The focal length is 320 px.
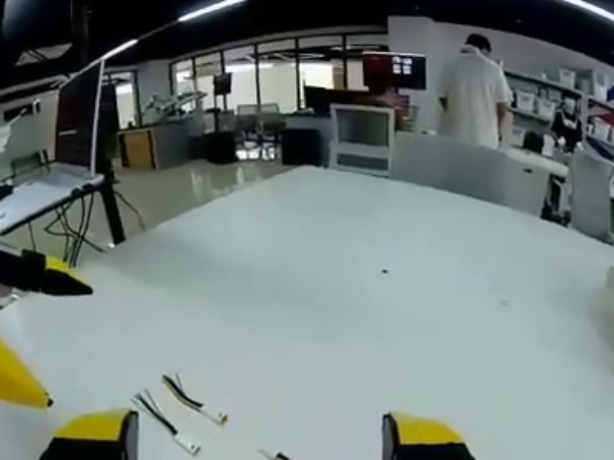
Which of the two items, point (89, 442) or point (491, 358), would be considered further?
point (491, 358)

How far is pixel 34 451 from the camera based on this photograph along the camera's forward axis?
17.1cm

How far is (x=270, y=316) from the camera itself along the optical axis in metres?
0.406

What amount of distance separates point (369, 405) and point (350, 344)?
90mm

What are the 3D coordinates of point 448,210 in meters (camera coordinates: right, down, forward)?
(0.382, -0.060, 0.811)

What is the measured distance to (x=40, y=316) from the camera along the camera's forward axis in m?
0.364

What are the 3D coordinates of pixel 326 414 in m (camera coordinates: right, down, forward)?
(0.024, 0.172, 0.270)

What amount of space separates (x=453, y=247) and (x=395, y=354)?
343 millimetres

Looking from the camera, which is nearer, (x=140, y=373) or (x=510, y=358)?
(x=140, y=373)

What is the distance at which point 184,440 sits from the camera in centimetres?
23.0

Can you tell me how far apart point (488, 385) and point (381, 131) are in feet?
6.339

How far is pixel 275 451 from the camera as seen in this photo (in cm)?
23.0

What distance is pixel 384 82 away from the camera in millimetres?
2707

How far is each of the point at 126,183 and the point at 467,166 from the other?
13.830 feet

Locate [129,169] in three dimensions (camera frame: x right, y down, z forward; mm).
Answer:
(-2828, -1077, 4662)

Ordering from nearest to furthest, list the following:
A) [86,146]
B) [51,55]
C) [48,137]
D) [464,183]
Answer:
[86,146]
[464,183]
[51,55]
[48,137]

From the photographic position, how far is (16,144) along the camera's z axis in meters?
3.836

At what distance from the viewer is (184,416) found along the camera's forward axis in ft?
0.836

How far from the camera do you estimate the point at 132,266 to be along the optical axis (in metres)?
0.514

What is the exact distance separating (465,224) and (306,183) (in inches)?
18.96

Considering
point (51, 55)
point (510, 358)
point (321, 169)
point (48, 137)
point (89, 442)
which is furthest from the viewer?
point (48, 137)

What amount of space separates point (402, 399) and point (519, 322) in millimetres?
250

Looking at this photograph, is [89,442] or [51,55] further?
[51,55]
